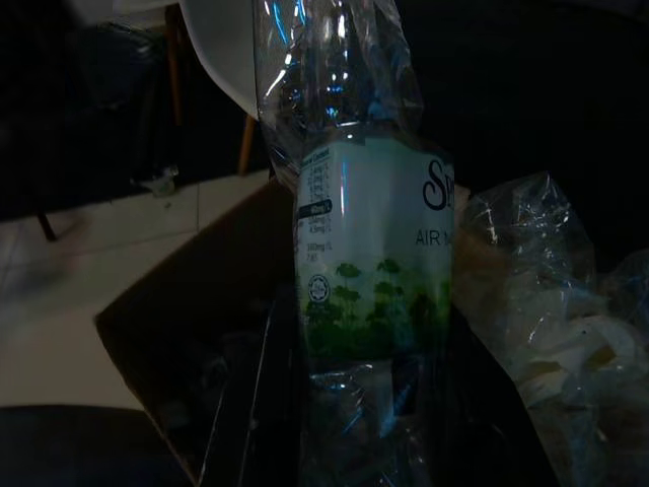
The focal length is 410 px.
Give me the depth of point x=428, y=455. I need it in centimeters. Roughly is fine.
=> 7 cm
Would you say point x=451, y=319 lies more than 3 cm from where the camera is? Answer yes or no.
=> Yes
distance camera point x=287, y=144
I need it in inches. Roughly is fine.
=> 4 in
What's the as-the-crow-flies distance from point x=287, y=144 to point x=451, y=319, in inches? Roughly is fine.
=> 2 in
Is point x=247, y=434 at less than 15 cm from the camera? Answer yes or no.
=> Yes
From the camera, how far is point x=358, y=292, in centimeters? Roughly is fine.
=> 7 cm
